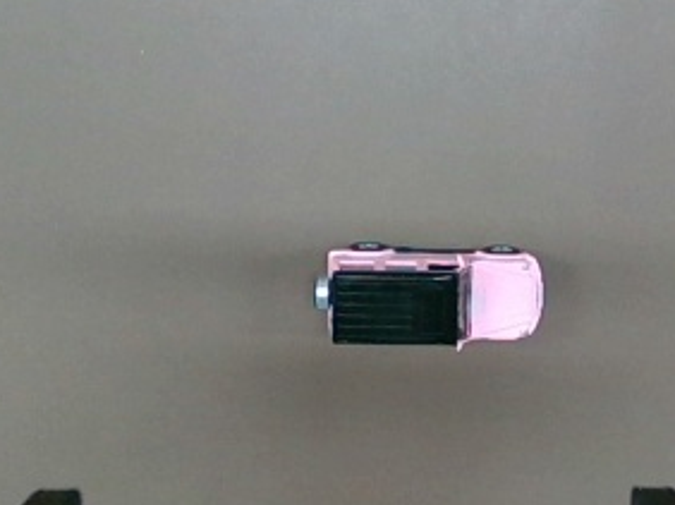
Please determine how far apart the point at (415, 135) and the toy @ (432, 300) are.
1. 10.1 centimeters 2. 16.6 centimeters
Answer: 1
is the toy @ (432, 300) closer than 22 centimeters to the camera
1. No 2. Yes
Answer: 1
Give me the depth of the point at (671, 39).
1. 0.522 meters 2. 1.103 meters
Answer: 1
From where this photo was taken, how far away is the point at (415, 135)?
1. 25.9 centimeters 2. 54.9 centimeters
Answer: 2
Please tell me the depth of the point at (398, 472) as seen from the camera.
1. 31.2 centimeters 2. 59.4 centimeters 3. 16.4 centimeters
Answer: 2
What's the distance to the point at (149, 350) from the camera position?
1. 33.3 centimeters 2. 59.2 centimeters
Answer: 2
